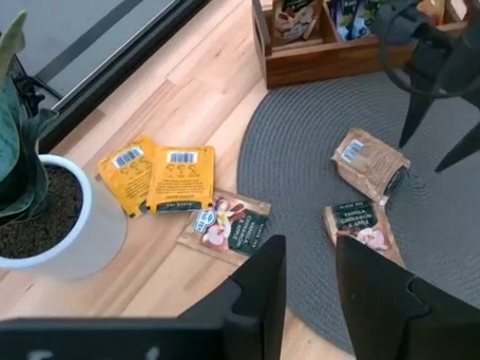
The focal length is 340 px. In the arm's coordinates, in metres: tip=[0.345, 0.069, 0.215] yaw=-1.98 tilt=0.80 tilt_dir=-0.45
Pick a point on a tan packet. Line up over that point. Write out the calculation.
Tan packet: pixel (223, 230)
Where the gripper would land: (284, 320)
Offset right in the image ≈ -0.060 m
Offset up in the image ≈ 0.082 m
Image right, in the arm's axes = (cos(yaw), sin(yaw)) = (cos(-1.98), sin(-1.98)) = (-0.398, -0.917)
Image up, in the arm's axes = (-sin(yaw), cos(yaw)) = (0.917, -0.398)
Move = offset right · image right + offset up · image up = -0.060 · (-0.398, -0.917) + 0.082 · (0.917, -0.398) = (0.099, 0.022) m
Goal = tip + move = (0.345, 0.069) + (0.099, 0.022) = (0.444, 0.091) m
Length of the move = √(0.099² + 0.022²) = 0.101 m
Lined up already (within 0.02 m)? 0.101 ≥ 0.02, so no
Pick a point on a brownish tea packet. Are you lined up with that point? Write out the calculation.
Brownish tea packet: pixel (357, 220)
Where the gripper would land: (284, 320)
Offset right in the image ≈ 0.072 m
Offset up in the image ≈ 0.092 m
Image right, in the arm's axes = (cos(yaw), sin(yaw)) = (cos(-1.98), sin(-1.98)) = (-0.398, -0.917)
Image up, in the arm's axes = (-sin(yaw), cos(yaw)) = (0.917, -0.398)
Move = offset right · image right + offset up · image up = 0.072 · (-0.398, -0.917) + 0.092 · (0.917, -0.398) = (0.056, -0.103) m
Goal = tip + move = (0.345, 0.069) + (0.056, -0.103) = (0.401, -0.034) m
Length of the move = √(0.056² + (-0.103)²) = 0.117 m
Lined up (within 0.02 m)? 0.117 ≥ 0.02, so no
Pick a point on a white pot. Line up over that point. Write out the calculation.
White pot: pixel (87, 249)
Where the gripper would land: (284, 320)
Offset right in the image ≈ -0.165 m
Offset up in the image ≈ 0.051 m
Image right, in the arm's axes = (cos(yaw), sin(yaw)) = (cos(-1.98), sin(-1.98)) = (-0.398, -0.917)
Image up, in the arm's axes = (-sin(yaw), cos(yaw)) = (0.917, -0.398)
Move = offset right · image right + offset up · image up = -0.165 · (-0.398, -0.917) + 0.051 · (0.917, -0.398) = (0.112, 0.131) m
Goal = tip + move = (0.345, 0.069) + (0.112, 0.131) = (0.457, 0.200) m
Length of the move = √(0.112² + 0.131²) = 0.172 m
Lined up already (within 0.02 m)? 0.172 ≥ 0.02, so no
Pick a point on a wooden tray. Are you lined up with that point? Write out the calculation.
Wooden tray: pixel (322, 58)
Where the gripper would land: (284, 320)
Offset right in the image ≈ 0.041 m
Offset up in the image ≈ 0.261 m
Image right, in the arm's axes = (cos(yaw), sin(yaw)) = (cos(-1.98), sin(-1.98)) = (-0.398, -0.917)
Image up, in the arm's axes = (-sin(yaw), cos(yaw)) = (0.917, -0.398)
Move = offset right · image right + offset up · image up = 0.041 · (-0.398, -0.917) + 0.261 · (0.917, -0.398) = (0.223, -0.141) m
Goal = tip + move = (0.345, 0.069) + (0.223, -0.141) = (0.568, -0.072) m
Length of the move = √(0.223² + (-0.141)²) = 0.264 m
Lined up (within 0.02 m)? 0.264 ≥ 0.02, so no
